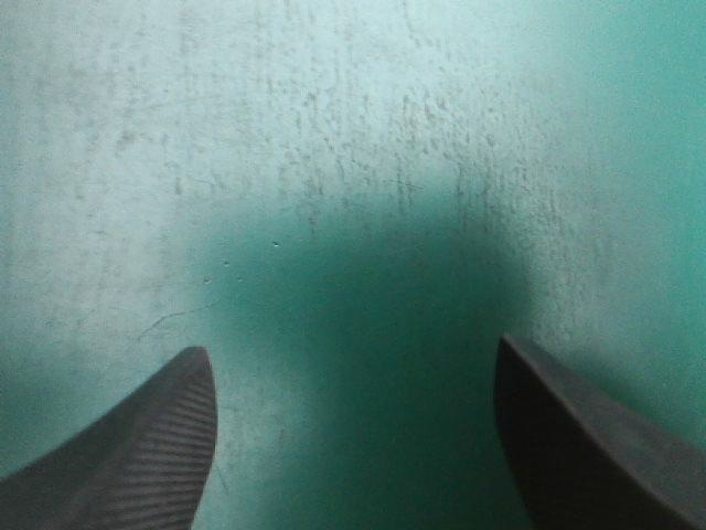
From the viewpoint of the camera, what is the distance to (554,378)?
0.316 ft

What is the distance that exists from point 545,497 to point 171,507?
0.064 metres

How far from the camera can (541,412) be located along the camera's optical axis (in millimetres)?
95

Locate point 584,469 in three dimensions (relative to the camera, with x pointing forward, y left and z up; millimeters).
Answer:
(79, -34, -33)

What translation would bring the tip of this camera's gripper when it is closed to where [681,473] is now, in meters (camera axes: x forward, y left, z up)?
(-0.052, -0.040, 0.002)

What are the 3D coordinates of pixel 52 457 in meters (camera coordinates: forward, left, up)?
(0.077, 0.041, -0.031)

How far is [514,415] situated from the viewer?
0.107 m

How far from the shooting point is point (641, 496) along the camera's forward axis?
0.064 m

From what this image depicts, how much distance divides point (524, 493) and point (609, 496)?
0.035m

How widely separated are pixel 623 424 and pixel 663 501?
0.87 inches

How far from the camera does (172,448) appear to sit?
9.4cm

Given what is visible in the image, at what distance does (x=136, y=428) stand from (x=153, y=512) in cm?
1.4

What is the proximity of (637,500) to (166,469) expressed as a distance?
0.228ft

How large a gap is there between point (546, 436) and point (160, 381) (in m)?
0.068

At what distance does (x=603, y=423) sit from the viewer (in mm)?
81

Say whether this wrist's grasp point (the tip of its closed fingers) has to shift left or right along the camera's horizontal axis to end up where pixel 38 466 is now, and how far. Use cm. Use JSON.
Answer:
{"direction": "left", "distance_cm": 4.2}

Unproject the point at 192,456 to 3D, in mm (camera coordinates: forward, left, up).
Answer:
(103, 29, -41)

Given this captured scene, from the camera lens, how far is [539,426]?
95 millimetres

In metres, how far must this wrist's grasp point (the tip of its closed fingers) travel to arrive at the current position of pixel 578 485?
0.051

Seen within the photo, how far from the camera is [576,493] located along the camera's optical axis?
0.083 m

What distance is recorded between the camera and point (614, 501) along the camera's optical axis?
0.070 meters
